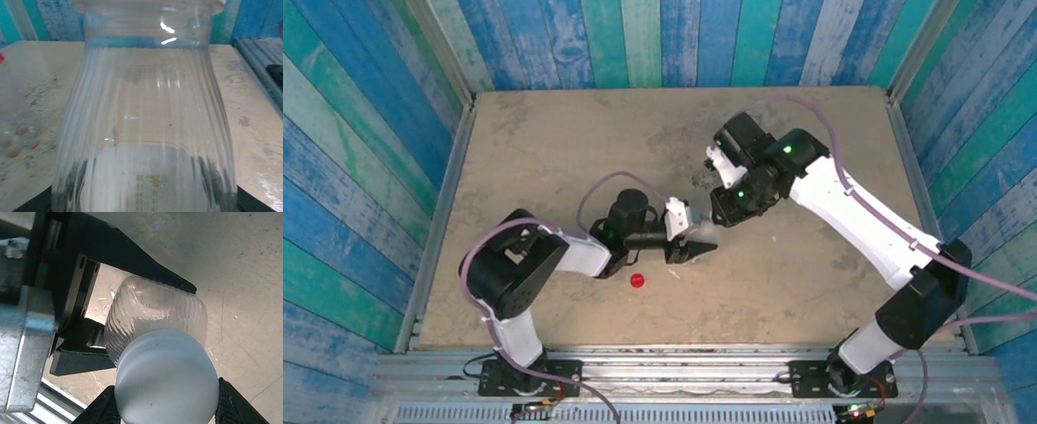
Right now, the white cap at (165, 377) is 0.015 m from the gripper tips.
